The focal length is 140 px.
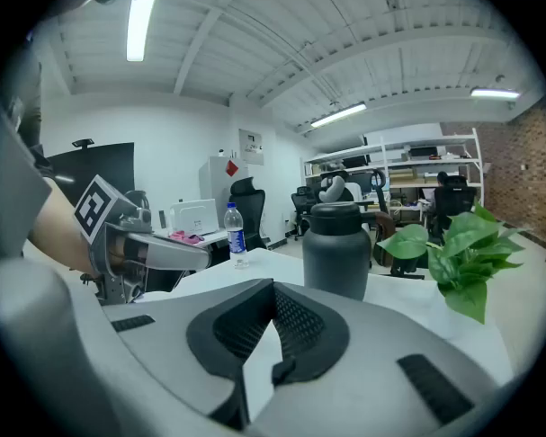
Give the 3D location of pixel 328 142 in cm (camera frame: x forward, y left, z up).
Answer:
(348.0, -164.9, 224.4)

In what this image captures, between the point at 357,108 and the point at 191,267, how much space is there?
303.0 cm

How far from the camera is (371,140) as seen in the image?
3982 millimetres

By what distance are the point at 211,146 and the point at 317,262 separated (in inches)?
87.70

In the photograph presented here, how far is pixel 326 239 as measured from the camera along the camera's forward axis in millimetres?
221

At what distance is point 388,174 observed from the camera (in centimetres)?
202.1

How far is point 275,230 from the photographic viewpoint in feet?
8.600

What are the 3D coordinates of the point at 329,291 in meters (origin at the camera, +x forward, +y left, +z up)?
(0.220, -0.102, -0.135)

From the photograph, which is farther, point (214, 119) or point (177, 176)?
point (214, 119)

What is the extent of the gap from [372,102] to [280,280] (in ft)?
12.208

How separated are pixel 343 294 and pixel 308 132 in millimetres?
4384

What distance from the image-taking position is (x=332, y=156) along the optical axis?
302.7 centimetres

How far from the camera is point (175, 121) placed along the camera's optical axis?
140.0 cm

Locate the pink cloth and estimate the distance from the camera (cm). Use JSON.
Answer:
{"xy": [185, 237], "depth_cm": 76.4}

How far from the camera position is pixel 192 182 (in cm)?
167.9

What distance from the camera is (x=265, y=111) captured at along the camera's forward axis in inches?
89.59

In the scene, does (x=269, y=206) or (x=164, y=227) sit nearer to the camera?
(x=164, y=227)

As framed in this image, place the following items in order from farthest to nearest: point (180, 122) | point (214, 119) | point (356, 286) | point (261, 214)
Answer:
1. point (214, 119)
2. point (180, 122)
3. point (261, 214)
4. point (356, 286)
